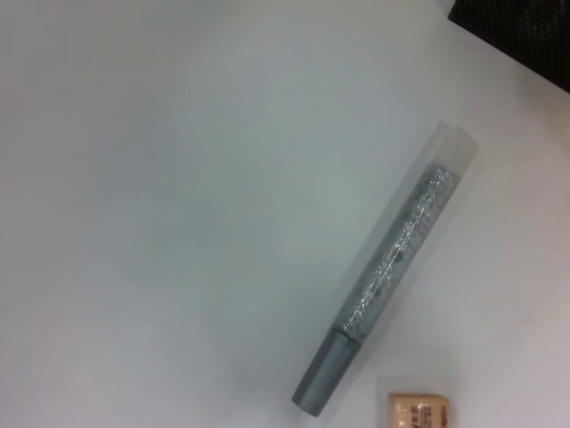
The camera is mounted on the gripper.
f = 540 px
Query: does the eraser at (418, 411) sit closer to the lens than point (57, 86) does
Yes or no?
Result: Yes
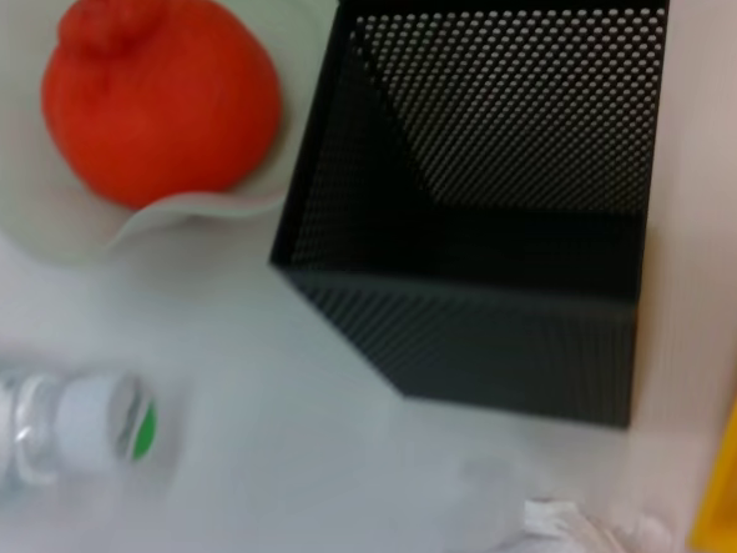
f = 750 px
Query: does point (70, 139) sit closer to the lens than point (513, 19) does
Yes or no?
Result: No
